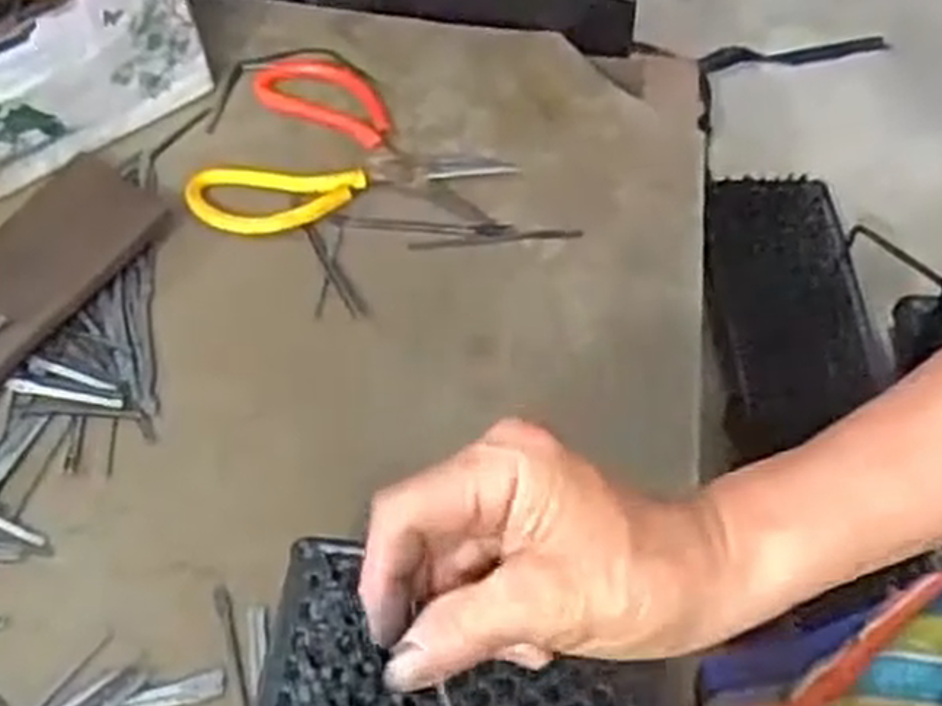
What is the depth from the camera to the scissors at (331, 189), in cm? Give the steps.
Opposite edges: (184, 185), (516, 170)
True span parallel to the image plane ≈ 20.9 cm
Apparent span = √((516 − 184)² + (185 − 170)²) = 332 px
Focal length ≈ 1150 px
Depth = focal length × true span ÷ apparent span = 1150 × 20.9 ÷ 332 = 72.4 cm
